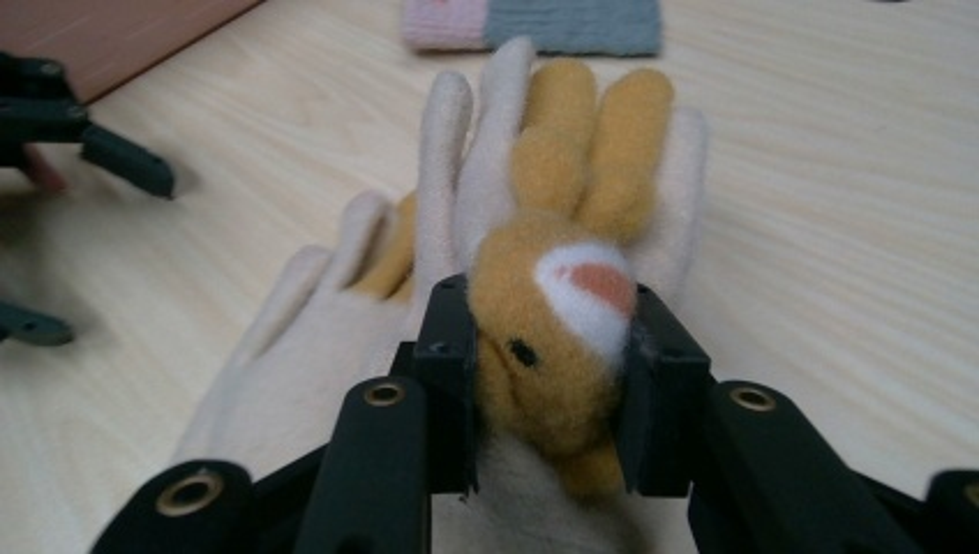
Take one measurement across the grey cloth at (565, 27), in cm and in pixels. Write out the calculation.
True span: about 9.6 cm
Edge pixels: (486, 27), (659, 27)
Span in the image = 659 - 486 = 173 px
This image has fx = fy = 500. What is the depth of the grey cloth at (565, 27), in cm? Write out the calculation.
Distance from the camera = focal length * true span / span in the image = 500 * 9.6 / 173 = 27.7 cm
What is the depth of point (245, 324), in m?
0.211
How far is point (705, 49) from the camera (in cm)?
27.3
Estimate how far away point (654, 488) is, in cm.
7.7
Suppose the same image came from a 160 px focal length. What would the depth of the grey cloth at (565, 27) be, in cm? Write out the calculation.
Distance from the camera = focal length * true span / span in the image = 160 * 9.6 / 173 = 8.9 cm
